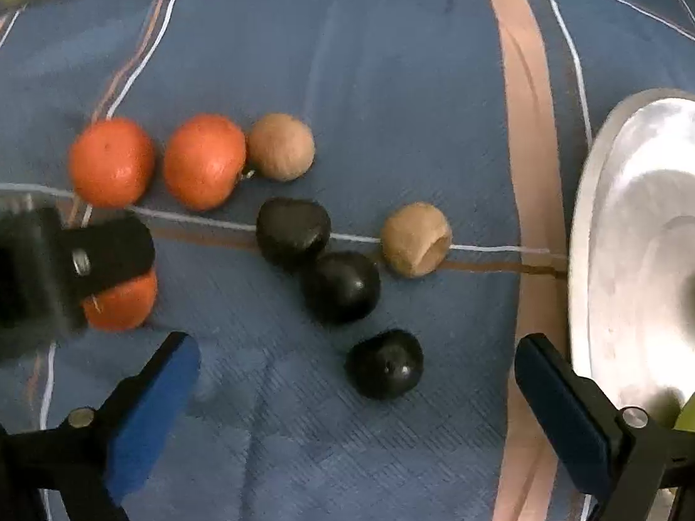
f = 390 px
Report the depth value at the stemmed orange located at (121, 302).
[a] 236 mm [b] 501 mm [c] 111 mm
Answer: [c] 111 mm
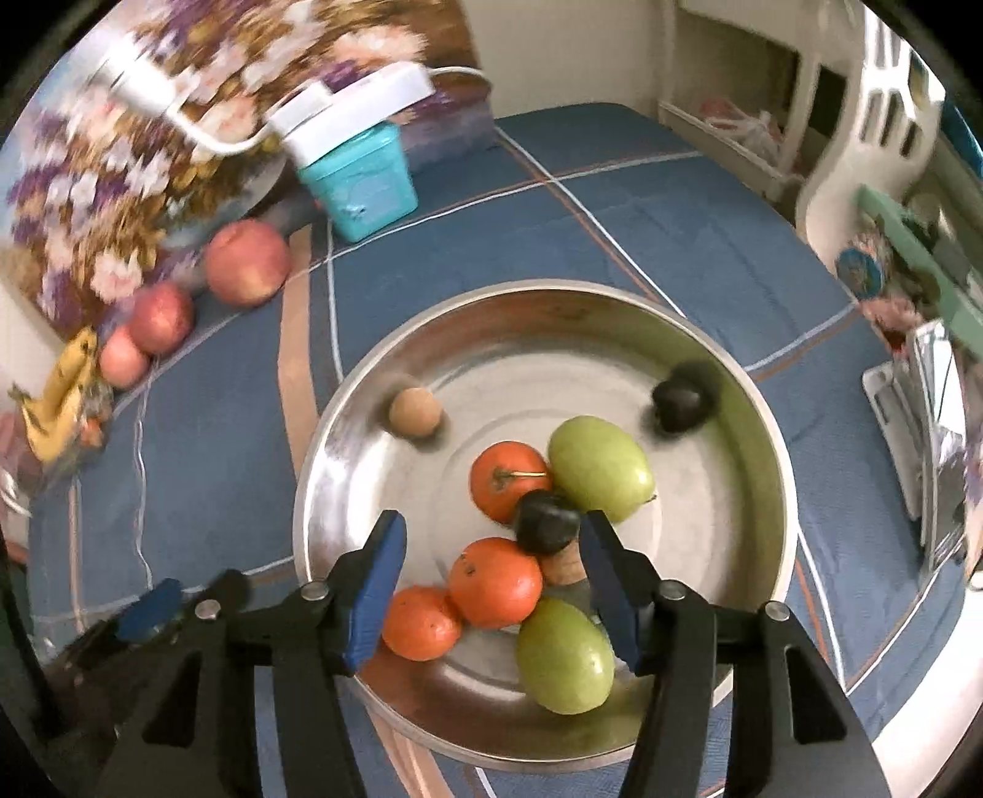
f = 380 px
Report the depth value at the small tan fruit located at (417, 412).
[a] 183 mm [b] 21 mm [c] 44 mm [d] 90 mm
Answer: [a] 183 mm
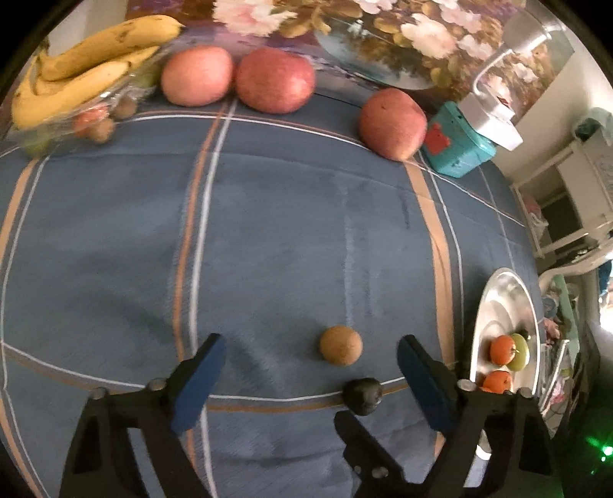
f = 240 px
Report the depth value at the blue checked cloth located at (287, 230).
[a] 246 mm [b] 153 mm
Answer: [b] 153 mm
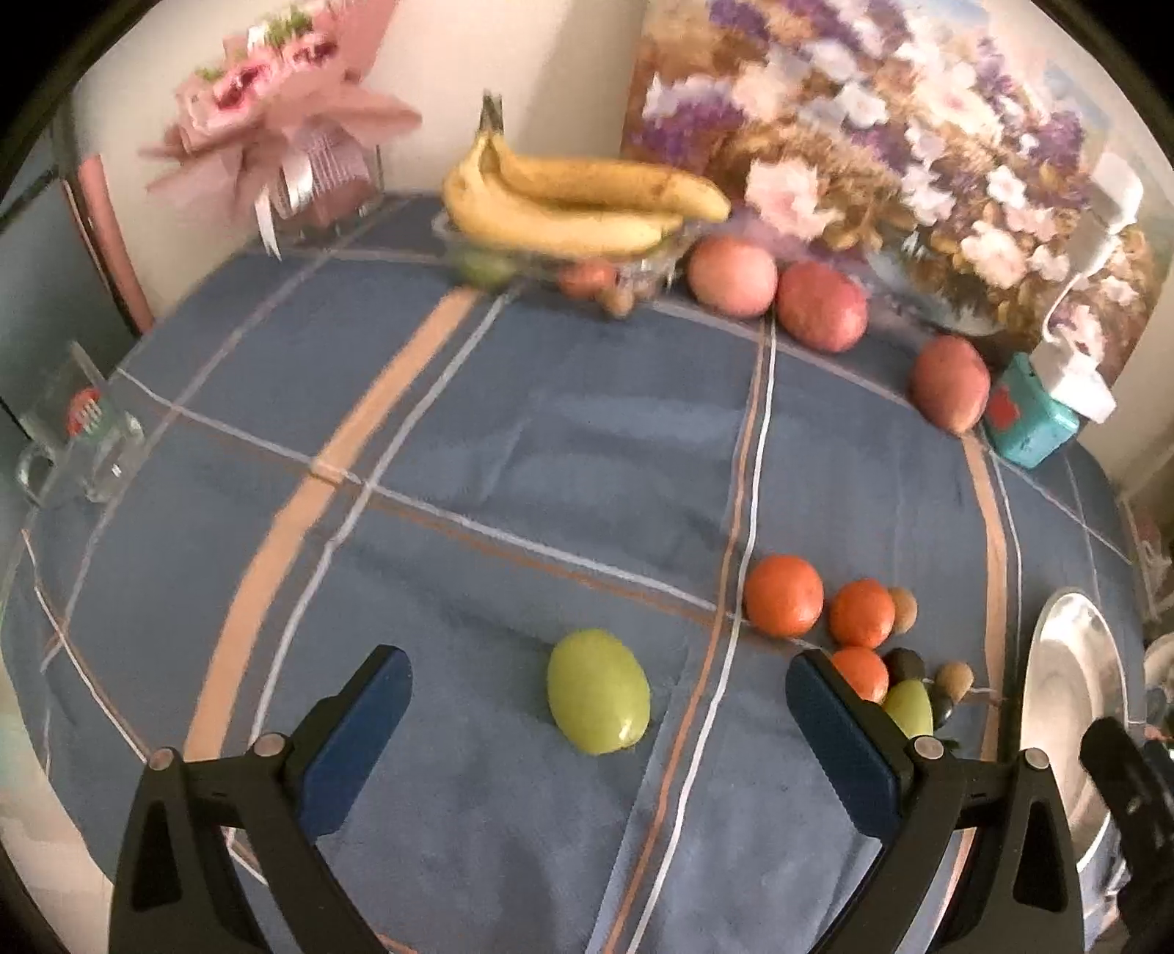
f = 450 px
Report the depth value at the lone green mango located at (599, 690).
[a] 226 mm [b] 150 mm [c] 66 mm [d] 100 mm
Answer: [b] 150 mm
